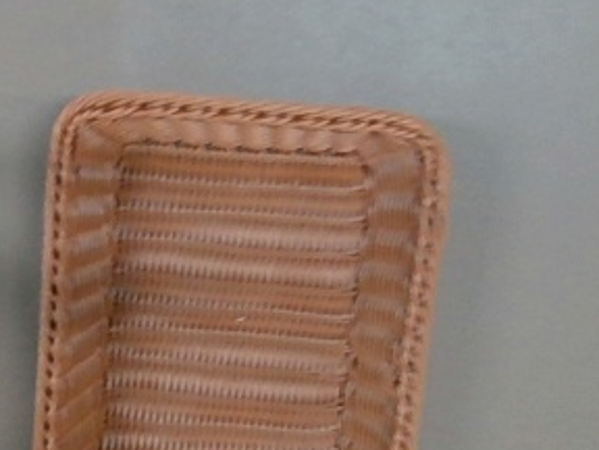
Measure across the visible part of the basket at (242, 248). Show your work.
True size ≈ 24.3 cm
Edges: (43, 343), (422, 372)
Apparent size = √((422 - 43)² + (372 - 343)²) = 380 px
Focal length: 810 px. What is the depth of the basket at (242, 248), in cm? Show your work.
Distance from the camera = focal length × true size / apparent size = 810 × 24.3 / 380 = 51.8 cm
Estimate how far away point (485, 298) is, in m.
0.56
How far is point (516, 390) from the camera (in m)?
0.57
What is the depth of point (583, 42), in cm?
53.5
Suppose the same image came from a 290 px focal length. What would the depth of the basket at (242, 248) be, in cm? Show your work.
Distance from the camera = focal length × true size / apparent size = 290 × 24.3 / 380 = 18.5 cm
